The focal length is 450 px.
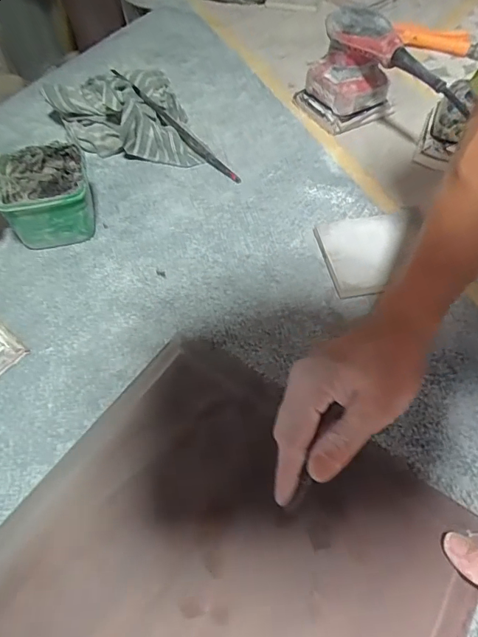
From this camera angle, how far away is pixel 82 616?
0.994 ft

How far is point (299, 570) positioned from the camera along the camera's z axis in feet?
1.04

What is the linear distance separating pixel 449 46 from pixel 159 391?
77.4 centimetres

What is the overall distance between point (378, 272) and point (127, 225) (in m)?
0.29

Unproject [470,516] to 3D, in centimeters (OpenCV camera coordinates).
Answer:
(17.6, 15.0, 34.7)

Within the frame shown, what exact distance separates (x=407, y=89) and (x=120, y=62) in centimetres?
48.3

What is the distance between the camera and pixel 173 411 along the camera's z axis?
1.264 ft

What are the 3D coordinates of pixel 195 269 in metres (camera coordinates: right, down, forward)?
(-0.048, -0.054, 0.496)

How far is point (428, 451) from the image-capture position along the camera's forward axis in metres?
0.38

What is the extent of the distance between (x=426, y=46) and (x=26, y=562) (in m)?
0.91

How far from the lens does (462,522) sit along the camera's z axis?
340 millimetres

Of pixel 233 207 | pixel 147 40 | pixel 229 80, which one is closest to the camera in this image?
pixel 233 207

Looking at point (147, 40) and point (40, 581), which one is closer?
point (40, 581)

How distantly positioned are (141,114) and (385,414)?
49.4cm

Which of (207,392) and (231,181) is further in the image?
(231,181)

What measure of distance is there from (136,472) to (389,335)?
21.7 cm

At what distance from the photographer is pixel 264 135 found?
25.40 inches

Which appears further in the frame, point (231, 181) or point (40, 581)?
point (231, 181)

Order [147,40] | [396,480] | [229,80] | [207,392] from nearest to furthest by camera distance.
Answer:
[396,480], [207,392], [229,80], [147,40]

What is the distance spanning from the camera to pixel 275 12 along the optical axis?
871 mm

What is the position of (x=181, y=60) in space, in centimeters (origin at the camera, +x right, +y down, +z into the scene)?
(-9.9, -44.1, 76.9)

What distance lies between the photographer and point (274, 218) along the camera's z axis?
0.55 metres

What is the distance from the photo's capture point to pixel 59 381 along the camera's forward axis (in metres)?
0.42
